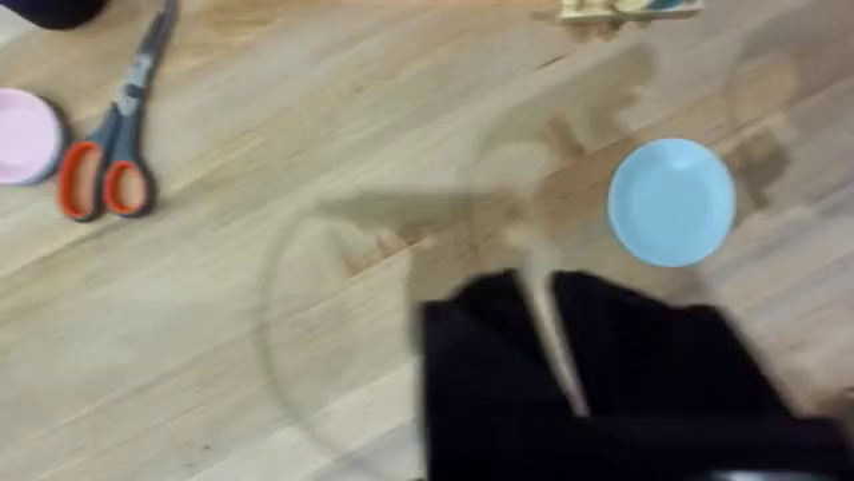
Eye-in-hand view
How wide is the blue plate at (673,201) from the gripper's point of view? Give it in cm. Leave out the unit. 11.7
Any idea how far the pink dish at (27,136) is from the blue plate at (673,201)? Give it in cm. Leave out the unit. 56.5
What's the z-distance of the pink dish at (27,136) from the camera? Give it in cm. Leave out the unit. 41.3
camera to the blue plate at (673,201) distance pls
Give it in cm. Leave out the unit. 43.8
